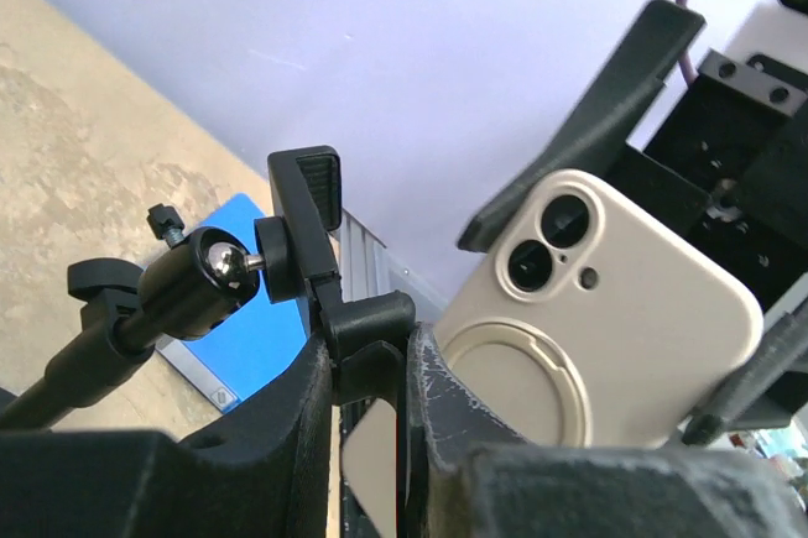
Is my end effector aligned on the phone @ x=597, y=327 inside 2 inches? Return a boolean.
False
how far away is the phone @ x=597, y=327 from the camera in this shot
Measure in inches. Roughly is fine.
6 inches.
